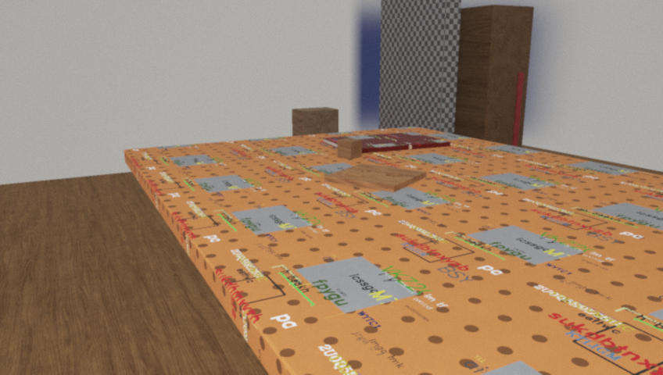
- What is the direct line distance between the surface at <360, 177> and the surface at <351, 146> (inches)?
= 7.9
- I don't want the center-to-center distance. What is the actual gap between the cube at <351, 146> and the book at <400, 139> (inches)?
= 0.3
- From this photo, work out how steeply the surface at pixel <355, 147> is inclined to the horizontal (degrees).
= 90
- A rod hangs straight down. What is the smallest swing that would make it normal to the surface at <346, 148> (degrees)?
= 90
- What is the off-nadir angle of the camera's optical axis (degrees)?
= 76
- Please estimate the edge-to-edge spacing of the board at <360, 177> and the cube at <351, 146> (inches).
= 3.4
